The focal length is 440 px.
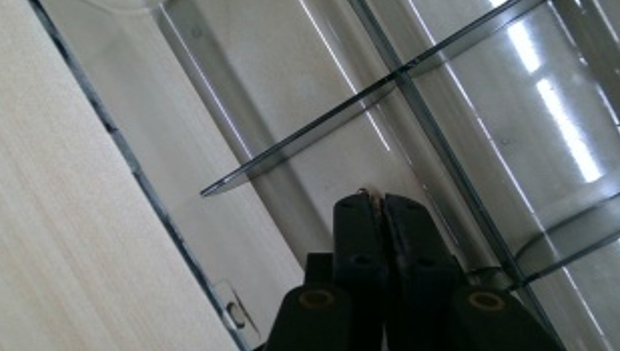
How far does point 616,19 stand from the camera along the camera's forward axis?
11.5cm

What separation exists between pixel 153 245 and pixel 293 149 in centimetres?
5.9

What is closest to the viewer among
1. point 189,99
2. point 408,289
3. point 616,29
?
point 408,289

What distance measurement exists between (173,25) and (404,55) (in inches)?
2.84

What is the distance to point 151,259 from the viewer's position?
5.89 inches

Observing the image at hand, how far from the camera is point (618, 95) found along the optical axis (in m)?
0.116

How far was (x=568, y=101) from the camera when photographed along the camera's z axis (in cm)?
11.9

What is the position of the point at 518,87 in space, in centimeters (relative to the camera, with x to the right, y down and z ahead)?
(5.9, -2.5, 12.1)

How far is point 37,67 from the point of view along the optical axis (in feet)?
0.498

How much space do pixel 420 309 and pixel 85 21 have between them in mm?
140

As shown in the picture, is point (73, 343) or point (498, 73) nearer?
point (498, 73)

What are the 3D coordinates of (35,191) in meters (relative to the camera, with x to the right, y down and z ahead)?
(-0.095, 0.006, 0.155)

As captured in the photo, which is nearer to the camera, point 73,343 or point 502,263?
point 502,263

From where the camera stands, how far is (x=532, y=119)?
12.1cm

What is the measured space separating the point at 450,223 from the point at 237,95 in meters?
0.076

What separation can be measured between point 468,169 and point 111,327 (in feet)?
0.434

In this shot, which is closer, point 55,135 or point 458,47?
point 458,47

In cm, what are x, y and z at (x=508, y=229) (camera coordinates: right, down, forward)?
(5.9, 1.6, 12.5)

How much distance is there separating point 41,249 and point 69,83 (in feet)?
0.194

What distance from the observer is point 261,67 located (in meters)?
0.136

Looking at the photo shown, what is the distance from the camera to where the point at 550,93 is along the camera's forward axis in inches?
4.71

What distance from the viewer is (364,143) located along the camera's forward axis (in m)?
0.132

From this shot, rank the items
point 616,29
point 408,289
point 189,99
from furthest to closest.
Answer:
point 189,99 → point 616,29 → point 408,289
